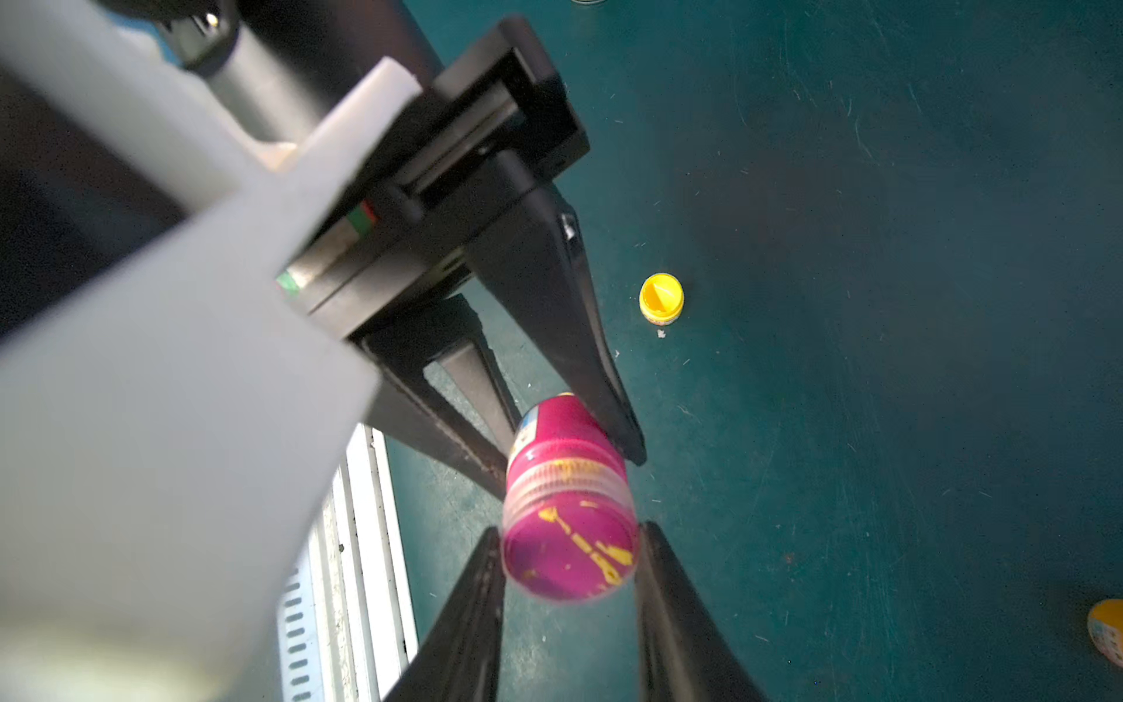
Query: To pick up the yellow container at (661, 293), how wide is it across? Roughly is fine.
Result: ~33 mm
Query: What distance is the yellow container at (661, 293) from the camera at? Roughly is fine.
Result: ~302 mm
